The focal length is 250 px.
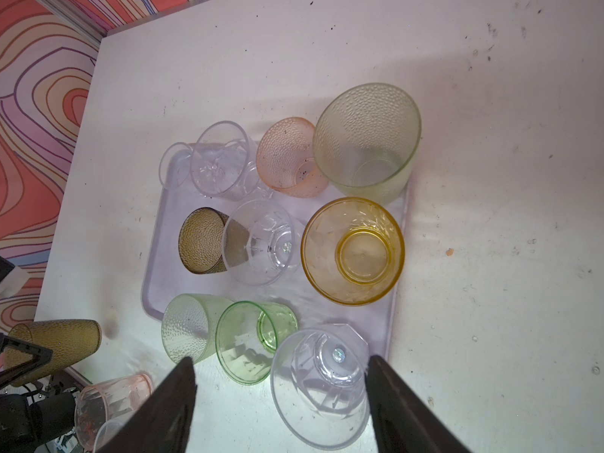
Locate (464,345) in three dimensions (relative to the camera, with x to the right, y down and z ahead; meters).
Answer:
(0.150, 0.105, 0.255)

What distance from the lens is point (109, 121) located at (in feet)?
1.741

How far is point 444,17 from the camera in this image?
30.7 centimetres

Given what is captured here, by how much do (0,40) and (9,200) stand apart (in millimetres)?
322

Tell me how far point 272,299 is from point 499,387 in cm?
23.3

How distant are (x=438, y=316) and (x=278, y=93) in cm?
33.6

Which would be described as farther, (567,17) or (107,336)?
(107,336)

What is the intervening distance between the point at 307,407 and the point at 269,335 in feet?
0.328

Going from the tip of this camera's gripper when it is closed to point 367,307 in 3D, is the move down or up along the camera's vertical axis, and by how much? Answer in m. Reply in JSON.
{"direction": "down", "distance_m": 0.033}

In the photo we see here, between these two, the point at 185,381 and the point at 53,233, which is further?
the point at 53,233

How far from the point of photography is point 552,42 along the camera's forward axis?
26.9cm

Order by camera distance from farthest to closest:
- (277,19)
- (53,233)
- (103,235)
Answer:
1. (53,233)
2. (103,235)
3. (277,19)

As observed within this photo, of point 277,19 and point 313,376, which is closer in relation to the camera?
point 313,376

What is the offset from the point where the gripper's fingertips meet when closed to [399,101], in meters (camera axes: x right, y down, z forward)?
(0.083, -0.138, 0.106)

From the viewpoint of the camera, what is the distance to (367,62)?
33.1cm

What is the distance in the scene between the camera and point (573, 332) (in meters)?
0.232

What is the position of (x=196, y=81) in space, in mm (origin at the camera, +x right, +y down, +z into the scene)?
(-195, -248, 444)

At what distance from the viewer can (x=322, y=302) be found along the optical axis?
304 millimetres

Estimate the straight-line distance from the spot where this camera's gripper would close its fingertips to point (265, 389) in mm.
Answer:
265

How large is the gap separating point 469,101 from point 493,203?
0.345 feet

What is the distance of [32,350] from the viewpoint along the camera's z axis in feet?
0.938

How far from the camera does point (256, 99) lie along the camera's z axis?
38.7cm

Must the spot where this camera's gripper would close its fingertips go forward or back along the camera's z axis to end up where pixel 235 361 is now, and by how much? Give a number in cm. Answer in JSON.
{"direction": "forward", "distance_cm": 17.2}

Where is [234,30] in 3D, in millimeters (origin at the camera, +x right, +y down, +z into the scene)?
(-118, -317, 427)

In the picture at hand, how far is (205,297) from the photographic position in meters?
0.286

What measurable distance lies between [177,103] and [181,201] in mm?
184

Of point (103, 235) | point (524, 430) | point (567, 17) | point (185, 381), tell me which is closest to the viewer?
point (185, 381)
